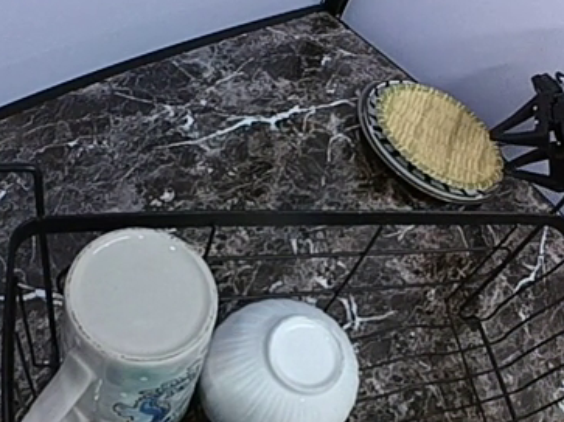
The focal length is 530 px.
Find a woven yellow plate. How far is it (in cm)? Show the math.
Position in the image: (429, 126)
Endpoints: (382, 90), (499, 181)
Apparent size = √((499 − 382)² + (181 − 90)²) = 148 px
Physical size ≈ 18.0 cm
Depth = focal length × physical size ÷ apparent size = 530 × 18.0 ÷ 148 = 64.5 cm
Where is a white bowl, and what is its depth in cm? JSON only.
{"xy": [280, 368], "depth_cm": 32.5}
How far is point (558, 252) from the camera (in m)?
0.619
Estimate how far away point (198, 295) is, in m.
0.254
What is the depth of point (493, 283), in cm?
54.9
